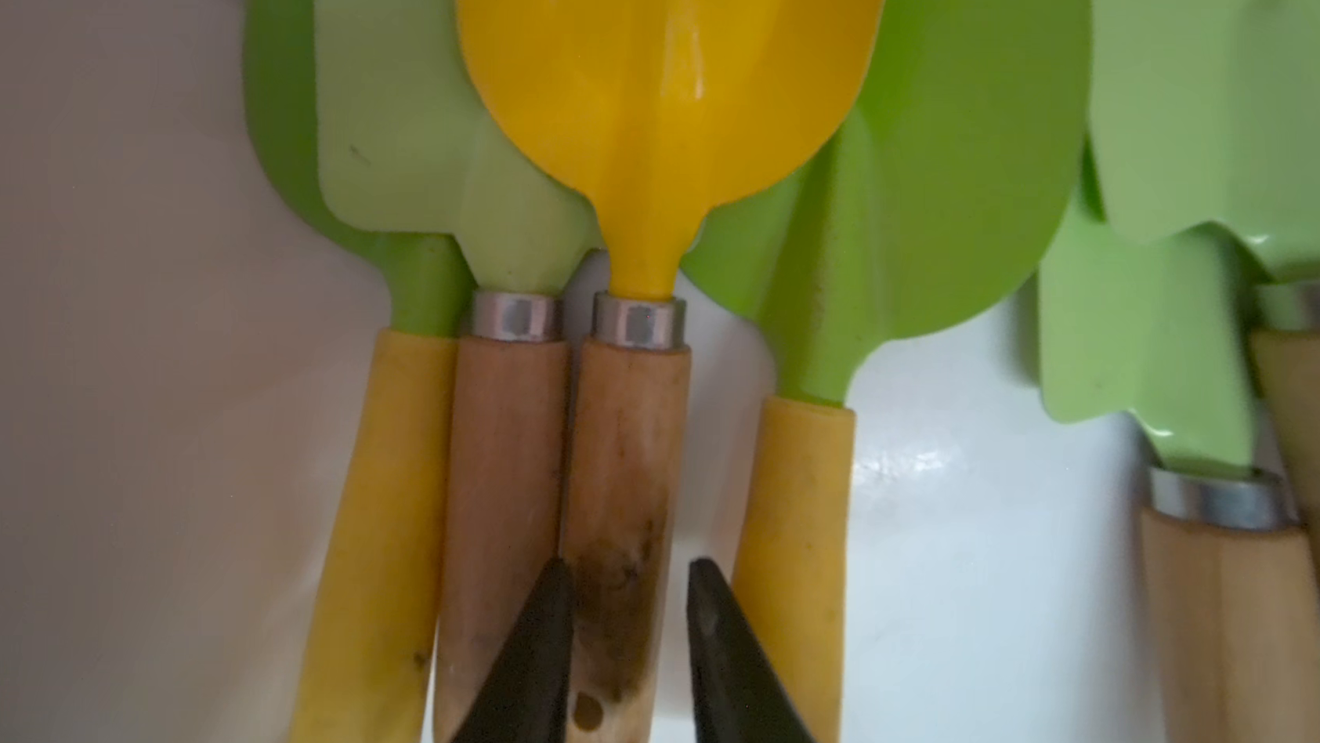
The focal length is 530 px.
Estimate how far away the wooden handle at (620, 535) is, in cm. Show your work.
Actual size ~ 2.0 cm
Opposite edges: (560, 531), (670, 540)
Size in pixels = sqrt((670 - 560)**2 + (540 - 531)**2) = 110 px
Distance from the camera = focal length * actual size / size in pixels = 530 * 2.0 / 110 = 9.6 cm
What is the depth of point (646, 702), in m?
0.100
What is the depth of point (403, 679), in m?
0.097
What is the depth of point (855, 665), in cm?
12.2
